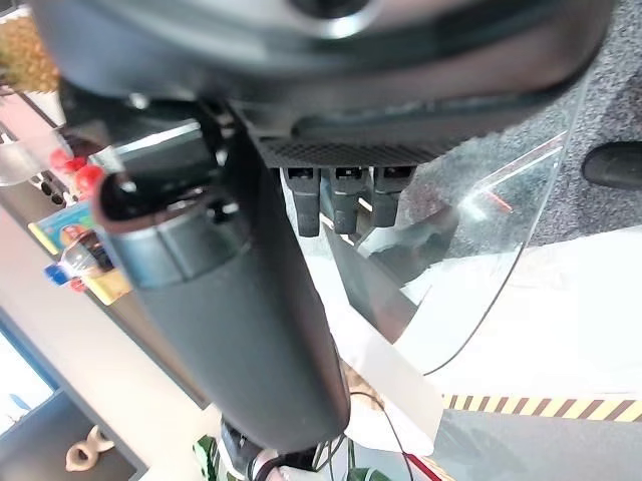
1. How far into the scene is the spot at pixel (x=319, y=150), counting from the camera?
Approximately 0.079 metres.
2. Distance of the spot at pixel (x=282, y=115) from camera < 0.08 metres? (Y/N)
Y
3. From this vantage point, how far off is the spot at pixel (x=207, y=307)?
Looks like 0.065 metres.
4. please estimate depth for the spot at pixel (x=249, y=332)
Around 0.070 metres.
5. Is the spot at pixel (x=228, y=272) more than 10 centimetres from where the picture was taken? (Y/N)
N
